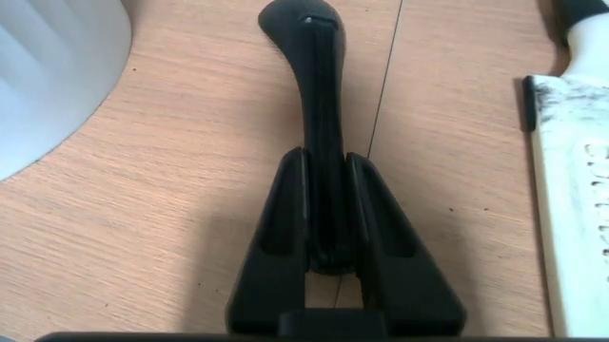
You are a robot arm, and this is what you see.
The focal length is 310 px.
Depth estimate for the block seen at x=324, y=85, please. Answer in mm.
~142 millimetres
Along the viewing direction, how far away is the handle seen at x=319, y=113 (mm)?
~138 millimetres
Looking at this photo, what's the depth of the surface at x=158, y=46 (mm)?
~206 millimetres
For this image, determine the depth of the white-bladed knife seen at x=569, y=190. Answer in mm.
~147 millimetres
